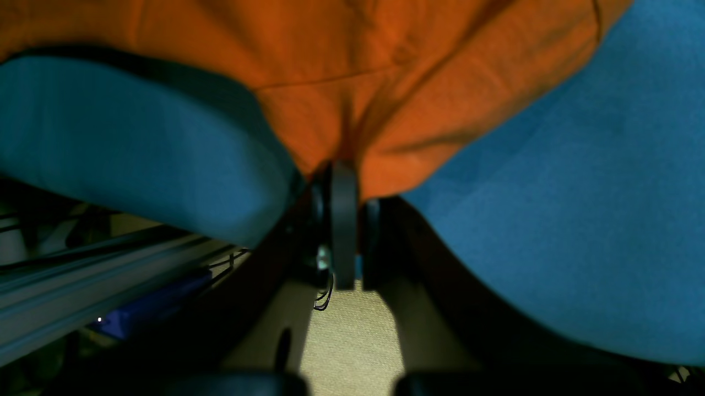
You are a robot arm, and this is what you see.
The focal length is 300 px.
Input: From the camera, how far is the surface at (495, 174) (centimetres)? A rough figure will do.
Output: 15
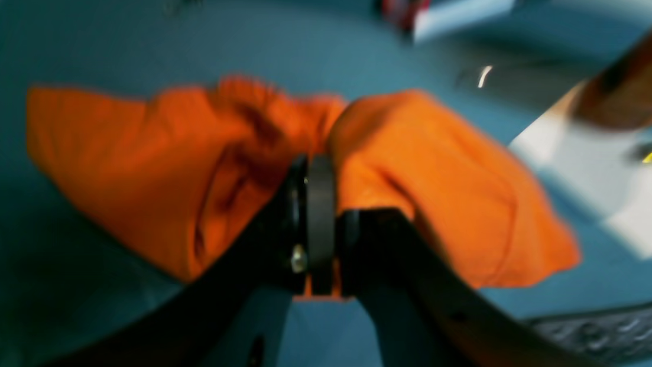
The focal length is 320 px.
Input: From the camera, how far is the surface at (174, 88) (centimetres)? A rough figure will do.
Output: 35
